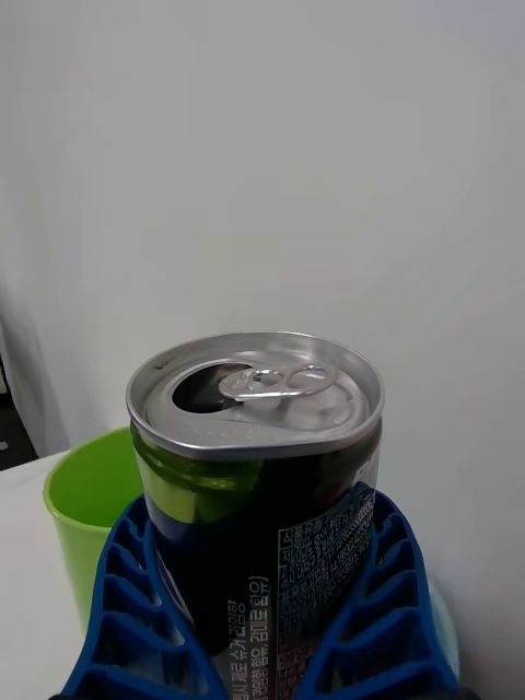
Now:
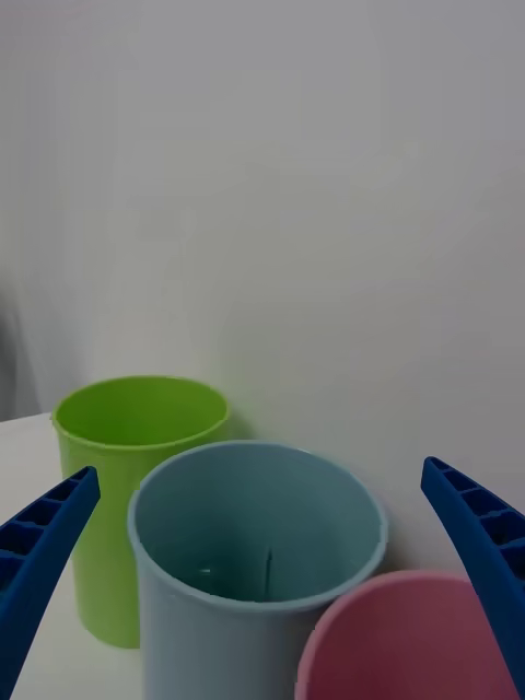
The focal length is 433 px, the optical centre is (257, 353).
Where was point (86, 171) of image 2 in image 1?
[81, 197]
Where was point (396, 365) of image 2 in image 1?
[450, 420]
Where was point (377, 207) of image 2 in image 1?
[409, 217]
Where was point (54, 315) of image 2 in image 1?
[68, 347]
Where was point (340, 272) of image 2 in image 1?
[367, 302]
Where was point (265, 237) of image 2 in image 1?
[271, 261]
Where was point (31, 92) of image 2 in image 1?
[24, 120]
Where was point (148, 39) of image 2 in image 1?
[124, 46]
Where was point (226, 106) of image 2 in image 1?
[214, 110]
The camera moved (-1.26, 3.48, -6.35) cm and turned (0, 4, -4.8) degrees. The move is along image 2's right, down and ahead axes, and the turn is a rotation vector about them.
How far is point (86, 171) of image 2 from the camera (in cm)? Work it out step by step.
Match in image 1: (81, 197)
Lens distortion: small
Corrected for the turn = (81, 197) rotated by (0, -4, 4.8) degrees = (59, 176)
Disparity in x = 59 - 86 = -27 px
Pixels from centre = 59 - 257 = -198 px
Depth = (focal length · move right - pixels from centre · move ahead) / disparity = (433 · (-1.26) - (-198) · (-6.35)) / (-27) = (-545.58 - 1257.3) / (-27) = -1802.88 / (-27) = 66.8 cm
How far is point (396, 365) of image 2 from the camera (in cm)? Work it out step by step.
Match in image 1: (450, 420)
Lens distortion: small
Corrected for the turn = (450, 420) rotated by (0, -4, 4.8) degrees = (409, 432)
Disparity in y = 432 - 365 = 67 px
Pixels from centre = 432 - 353 = 79 px
Depth = (focal length · move down - pixels from centre · move ahead) / disparity = (433 · 3.48 - 79 · (-6.35)) / 67 = (1506.84 - (-501.65)) / 67 = 2008.49 / 67 = 30.0 cm
